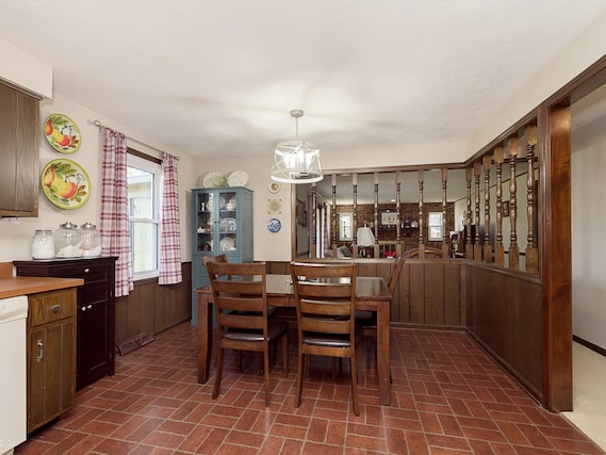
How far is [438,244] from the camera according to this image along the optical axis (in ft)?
35.3

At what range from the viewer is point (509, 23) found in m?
1.84

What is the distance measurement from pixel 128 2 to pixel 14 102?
3.64ft

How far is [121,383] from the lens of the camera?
2.55m

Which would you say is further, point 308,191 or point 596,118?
point 308,191

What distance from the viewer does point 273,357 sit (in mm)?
3114

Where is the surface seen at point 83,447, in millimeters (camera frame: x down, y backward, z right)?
(1224, -1758, -1224)

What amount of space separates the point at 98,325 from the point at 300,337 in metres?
1.67

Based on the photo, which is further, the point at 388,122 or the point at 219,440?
the point at 388,122

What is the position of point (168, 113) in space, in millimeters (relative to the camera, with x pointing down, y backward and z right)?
(-1107, -3085, -1305)

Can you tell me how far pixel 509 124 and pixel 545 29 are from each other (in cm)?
107

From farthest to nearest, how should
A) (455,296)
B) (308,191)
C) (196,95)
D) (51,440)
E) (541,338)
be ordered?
(308,191), (455,296), (196,95), (541,338), (51,440)

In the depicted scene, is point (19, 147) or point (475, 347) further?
point (475, 347)

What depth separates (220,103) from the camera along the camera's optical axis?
2.88 meters

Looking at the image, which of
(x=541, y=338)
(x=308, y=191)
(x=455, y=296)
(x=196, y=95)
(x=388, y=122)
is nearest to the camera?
(x=541, y=338)

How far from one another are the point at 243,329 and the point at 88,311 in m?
1.21

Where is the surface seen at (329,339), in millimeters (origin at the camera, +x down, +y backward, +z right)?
(779, -2238, 184)

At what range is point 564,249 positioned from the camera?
2174mm

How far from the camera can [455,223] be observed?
10512mm

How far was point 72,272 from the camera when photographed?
2313 millimetres

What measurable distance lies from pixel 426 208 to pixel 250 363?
921cm

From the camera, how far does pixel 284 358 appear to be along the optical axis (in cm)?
268

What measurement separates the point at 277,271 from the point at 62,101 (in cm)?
309
